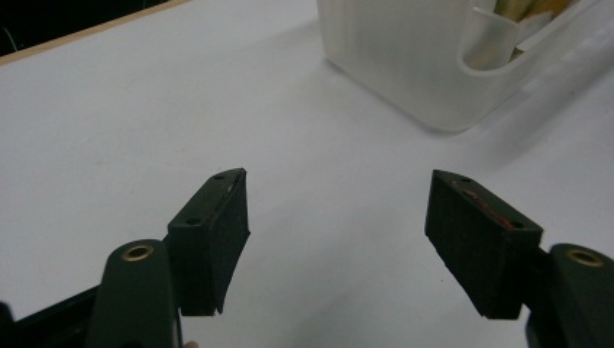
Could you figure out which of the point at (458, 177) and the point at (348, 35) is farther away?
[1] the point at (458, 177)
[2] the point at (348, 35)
2

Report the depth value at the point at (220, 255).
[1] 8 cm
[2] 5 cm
1

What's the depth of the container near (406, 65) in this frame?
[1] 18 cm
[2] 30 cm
1

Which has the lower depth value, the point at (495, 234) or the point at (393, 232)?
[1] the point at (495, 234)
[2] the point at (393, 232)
1

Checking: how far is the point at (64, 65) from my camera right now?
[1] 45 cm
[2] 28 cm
2

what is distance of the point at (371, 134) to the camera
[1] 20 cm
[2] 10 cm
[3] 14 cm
1

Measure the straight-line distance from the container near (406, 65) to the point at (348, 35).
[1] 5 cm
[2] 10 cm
1

